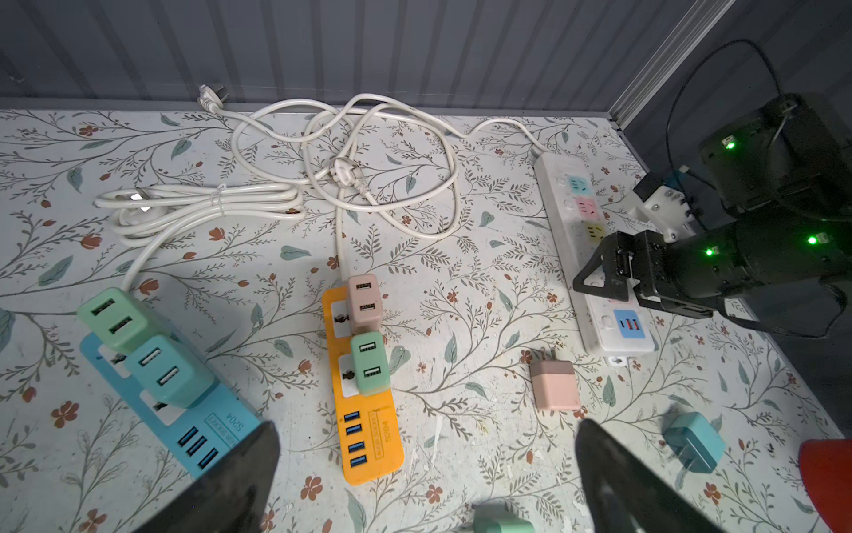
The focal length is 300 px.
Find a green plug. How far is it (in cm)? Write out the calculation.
Position in the image: (368, 343)
Endpoints: (354, 366), (387, 360)
Size in the image = sqrt((387 - 354)^2 + (366 - 360)^2) = 34 px
True size: about 2.5 cm
Distance = focal length * true size / size in the image = 300 * 2.5 / 34 = 22.1 cm
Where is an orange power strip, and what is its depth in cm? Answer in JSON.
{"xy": [368, 426], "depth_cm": 25.1}
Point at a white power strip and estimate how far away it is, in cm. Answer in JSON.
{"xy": [613, 332], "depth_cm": 35.4}
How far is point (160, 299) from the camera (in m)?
0.28
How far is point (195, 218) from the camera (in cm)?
30.3
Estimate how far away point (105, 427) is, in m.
0.23
